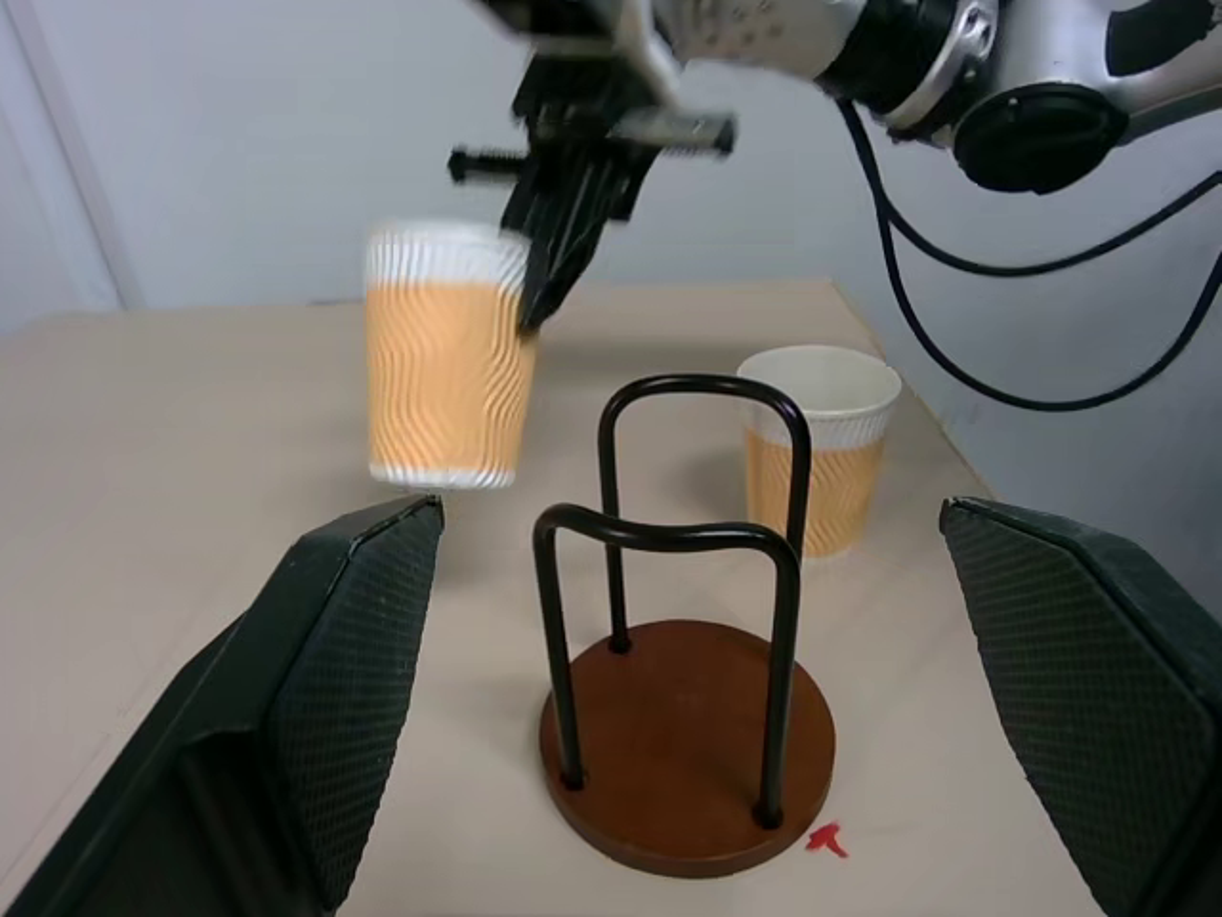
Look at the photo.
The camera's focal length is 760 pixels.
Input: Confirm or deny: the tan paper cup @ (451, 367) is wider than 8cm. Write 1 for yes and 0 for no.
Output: 0
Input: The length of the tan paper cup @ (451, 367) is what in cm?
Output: 9.8cm
